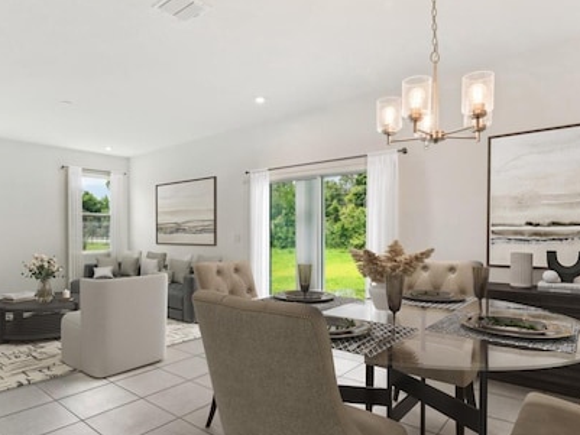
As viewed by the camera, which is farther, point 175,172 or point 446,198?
point 175,172

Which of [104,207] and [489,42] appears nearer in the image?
[489,42]

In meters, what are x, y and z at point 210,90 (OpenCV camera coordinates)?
(-0.86, -1.33, 4.08)

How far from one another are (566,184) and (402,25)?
72.3 inches

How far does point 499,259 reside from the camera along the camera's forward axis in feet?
11.9

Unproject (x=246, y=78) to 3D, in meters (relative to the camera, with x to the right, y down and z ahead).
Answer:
(-0.45, -1.33, 3.82)

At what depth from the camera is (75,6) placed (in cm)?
248

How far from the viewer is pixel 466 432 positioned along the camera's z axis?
2.45 meters

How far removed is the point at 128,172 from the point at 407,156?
17.8 ft

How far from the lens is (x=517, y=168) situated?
3.60 meters

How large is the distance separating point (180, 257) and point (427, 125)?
4606 millimetres

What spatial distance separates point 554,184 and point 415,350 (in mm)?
2720

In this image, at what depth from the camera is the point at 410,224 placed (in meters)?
4.12

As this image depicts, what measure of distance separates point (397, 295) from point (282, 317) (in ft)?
2.90

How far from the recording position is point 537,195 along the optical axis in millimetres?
3516

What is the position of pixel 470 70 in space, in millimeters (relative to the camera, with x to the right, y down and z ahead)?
(1621, -1336, 3909)

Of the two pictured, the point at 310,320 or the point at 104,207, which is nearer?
the point at 310,320

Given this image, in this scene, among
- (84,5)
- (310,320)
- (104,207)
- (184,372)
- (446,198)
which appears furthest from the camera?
(104,207)

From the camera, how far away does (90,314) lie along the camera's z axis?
2.96 metres

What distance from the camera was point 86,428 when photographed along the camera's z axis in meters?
2.18

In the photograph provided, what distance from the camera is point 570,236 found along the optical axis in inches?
133

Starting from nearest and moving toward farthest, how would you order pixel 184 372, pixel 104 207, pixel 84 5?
pixel 84 5
pixel 184 372
pixel 104 207

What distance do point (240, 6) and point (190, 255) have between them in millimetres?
4077
